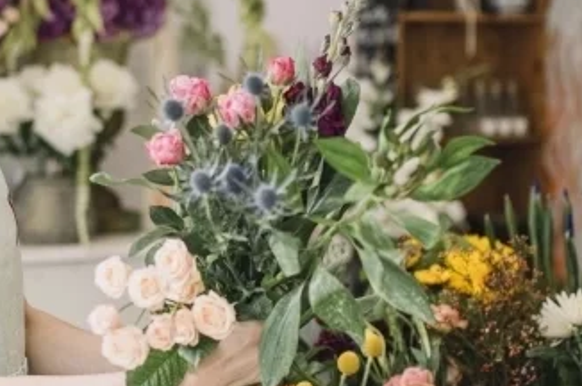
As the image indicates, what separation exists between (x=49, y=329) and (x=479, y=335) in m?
0.52

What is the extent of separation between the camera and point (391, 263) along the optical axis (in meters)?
1.28

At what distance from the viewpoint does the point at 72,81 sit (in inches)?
135

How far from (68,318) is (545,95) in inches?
80.5

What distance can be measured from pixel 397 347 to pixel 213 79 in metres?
2.48

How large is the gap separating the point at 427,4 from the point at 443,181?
344 cm

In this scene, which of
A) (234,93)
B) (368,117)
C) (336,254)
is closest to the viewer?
(234,93)

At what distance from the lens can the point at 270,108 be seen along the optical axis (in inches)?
54.9

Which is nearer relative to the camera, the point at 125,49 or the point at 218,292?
the point at 218,292

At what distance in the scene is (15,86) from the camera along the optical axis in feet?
11.2

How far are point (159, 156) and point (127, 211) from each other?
8.03 ft

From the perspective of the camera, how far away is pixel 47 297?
3.39 metres

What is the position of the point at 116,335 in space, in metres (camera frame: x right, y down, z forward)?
(-0.15, 0.13, 1.33)

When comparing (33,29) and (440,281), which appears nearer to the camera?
(440,281)

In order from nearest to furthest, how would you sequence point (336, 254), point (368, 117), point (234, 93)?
1. point (234, 93)
2. point (336, 254)
3. point (368, 117)

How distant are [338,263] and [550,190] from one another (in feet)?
10.7

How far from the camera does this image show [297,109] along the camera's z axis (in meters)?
1.29

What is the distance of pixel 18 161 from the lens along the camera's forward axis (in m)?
3.58

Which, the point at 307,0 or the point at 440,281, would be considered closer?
the point at 440,281

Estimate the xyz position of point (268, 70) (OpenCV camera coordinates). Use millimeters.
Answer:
(-21, -115, 1404)

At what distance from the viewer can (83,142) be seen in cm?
345

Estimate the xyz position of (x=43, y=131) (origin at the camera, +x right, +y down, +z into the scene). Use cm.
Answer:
(-57, -14, 342)

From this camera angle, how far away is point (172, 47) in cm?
379
